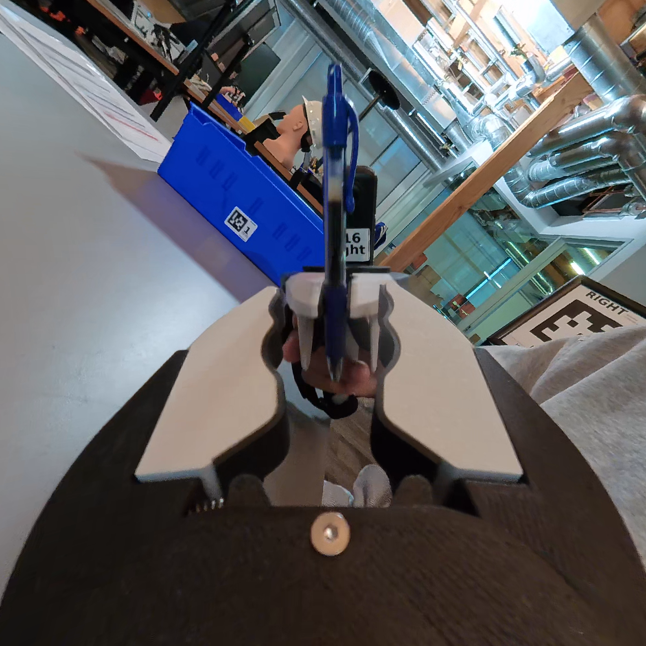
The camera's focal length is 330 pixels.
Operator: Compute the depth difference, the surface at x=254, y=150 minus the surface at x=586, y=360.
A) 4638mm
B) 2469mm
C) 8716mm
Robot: B)
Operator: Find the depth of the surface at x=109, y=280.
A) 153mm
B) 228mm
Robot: B)
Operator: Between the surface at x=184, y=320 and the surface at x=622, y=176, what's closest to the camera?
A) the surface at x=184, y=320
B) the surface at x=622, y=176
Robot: A)
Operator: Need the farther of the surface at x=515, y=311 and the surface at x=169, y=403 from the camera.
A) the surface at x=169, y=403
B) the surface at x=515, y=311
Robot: B)
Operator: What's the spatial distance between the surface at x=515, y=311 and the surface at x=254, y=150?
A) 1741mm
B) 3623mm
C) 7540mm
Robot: B)
